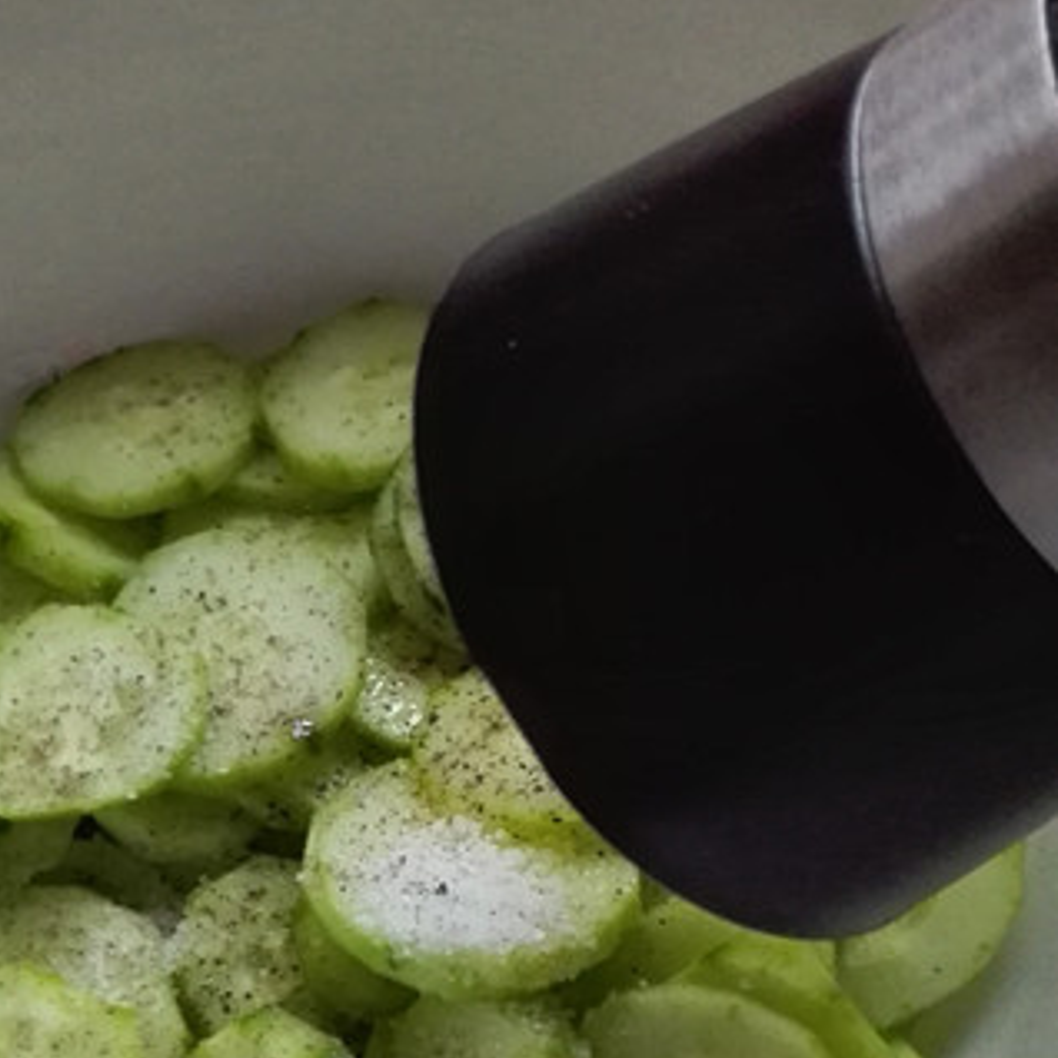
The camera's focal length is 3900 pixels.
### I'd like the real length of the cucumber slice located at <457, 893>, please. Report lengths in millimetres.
39 mm

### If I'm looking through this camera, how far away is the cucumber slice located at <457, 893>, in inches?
18.7 in

